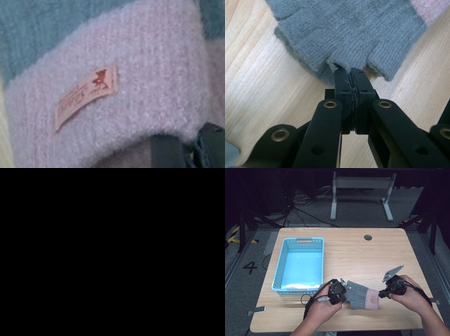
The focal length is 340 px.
Camera distance of the point at 139,109? Report lengths in centimeters. Roughly 9.9 centimetres.
Camera distance of the point at 7,142? Report lengths in centimeters. Roughly 18.3 centimetres.
Camera distance of the point at 147,143? Report lengths in centimeters. Roughly 10.5 centimetres.
Camera distance of the point at 173,93? Report lengths in centimeters. Roughly 9.9 centimetres.
